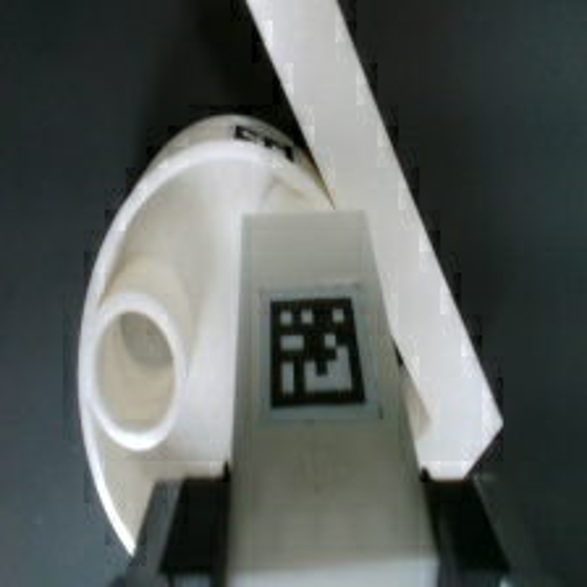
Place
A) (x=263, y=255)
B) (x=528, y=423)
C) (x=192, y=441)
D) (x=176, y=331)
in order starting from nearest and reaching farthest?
(x=263, y=255) → (x=176, y=331) → (x=192, y=441) → (x=528, y=423)

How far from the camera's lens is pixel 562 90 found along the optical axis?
160 millimetres

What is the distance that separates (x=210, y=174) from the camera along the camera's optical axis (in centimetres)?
14.5

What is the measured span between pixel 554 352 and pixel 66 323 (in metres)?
0.204

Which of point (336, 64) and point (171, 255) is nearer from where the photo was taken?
point (336, 64)

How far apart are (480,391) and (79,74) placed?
0.155 m

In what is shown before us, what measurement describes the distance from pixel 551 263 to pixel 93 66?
0.184m

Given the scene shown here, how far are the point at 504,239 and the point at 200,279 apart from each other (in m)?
0.123

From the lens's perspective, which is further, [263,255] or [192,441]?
[192,441]

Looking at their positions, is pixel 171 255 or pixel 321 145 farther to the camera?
pixel 171 255

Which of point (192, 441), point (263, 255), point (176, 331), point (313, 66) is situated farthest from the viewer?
point (192, 441)

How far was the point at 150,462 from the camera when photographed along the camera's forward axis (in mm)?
166

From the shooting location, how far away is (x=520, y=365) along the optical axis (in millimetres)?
183

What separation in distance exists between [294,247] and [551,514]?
0.175m

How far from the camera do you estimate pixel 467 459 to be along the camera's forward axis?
0.155m

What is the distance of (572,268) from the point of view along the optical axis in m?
0.176

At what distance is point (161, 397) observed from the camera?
14.9 cm

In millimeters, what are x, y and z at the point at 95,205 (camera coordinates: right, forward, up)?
(-75, 155, 17)

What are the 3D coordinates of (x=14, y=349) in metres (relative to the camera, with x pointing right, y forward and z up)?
(-0.111, 0.163, -0.013)

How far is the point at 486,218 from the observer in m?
0.168

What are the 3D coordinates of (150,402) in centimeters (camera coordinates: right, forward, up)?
(-5.3, 14.9, -2.3)

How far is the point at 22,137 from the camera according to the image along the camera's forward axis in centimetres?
14.8
